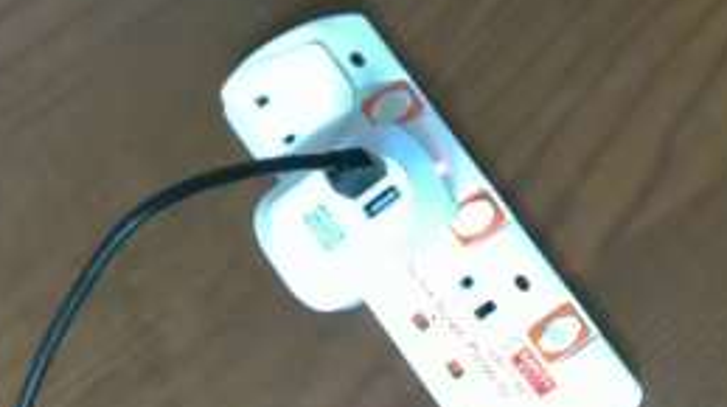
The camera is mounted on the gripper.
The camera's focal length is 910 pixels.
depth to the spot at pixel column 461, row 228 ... 348 mm
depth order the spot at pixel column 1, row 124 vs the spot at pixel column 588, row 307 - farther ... the spot at pixel column 1, row 124
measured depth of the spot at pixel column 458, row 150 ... 359 mm
